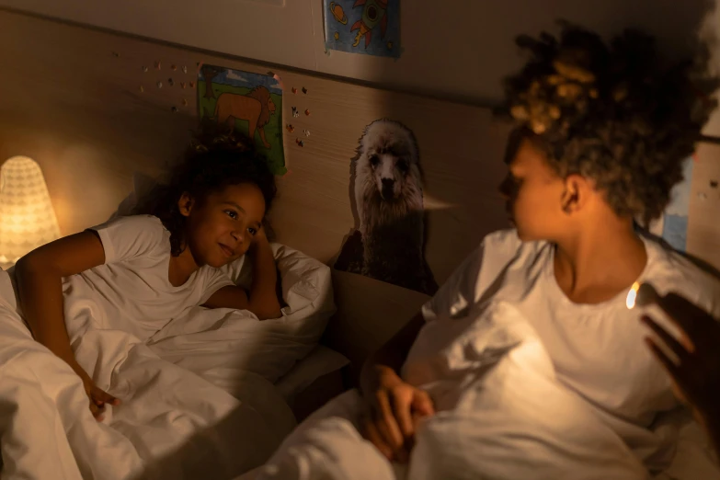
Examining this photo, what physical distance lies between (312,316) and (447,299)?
43 centimetres

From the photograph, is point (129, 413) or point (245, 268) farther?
point (245, 268)

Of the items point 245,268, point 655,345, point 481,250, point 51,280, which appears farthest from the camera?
point 245,268

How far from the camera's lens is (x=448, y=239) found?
115 cm

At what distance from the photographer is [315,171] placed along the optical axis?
1.32m

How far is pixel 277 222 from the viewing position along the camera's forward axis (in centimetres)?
146

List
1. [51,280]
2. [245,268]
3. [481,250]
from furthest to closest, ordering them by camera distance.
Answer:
1. [245,268]
2. [51,280]
3. [481,250]

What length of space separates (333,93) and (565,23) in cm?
46

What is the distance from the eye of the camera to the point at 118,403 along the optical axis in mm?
1175

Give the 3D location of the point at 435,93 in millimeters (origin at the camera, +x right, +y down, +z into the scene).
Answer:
(124, -241, 1083)

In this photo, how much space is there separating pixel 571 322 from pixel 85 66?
140cm

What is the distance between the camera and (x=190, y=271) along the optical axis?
4.74 ft

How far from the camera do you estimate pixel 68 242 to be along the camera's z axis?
128 cm

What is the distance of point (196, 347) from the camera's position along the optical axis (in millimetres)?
1320

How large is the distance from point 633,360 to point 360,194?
0.59 meters

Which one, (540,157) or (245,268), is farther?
(245,268)

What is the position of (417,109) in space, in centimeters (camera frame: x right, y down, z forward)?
(10, -22, 110)

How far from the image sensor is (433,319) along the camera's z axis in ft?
3.36

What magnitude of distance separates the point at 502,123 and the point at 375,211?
0.33 metres

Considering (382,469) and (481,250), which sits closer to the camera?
(382,469)

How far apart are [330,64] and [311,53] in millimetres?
53

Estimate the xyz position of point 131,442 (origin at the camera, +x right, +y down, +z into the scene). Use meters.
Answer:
(-0.37, 0.33, 1.08)

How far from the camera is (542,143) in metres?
0.80
